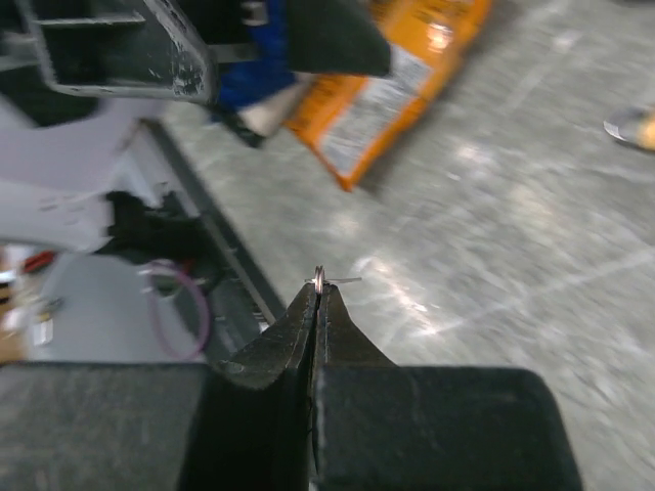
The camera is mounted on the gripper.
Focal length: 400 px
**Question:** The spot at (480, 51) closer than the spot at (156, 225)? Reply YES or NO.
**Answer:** YES.

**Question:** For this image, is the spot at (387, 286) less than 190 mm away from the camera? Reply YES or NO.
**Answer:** NO.

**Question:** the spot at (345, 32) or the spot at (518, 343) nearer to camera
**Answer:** The spot at (345, 32).

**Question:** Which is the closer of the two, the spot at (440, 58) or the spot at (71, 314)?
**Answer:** The spot at (440, 58).

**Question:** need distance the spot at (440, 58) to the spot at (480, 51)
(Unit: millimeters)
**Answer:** Approx. 54 mm.

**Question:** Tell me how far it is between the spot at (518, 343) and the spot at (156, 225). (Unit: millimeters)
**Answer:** Approx. 485 mm.

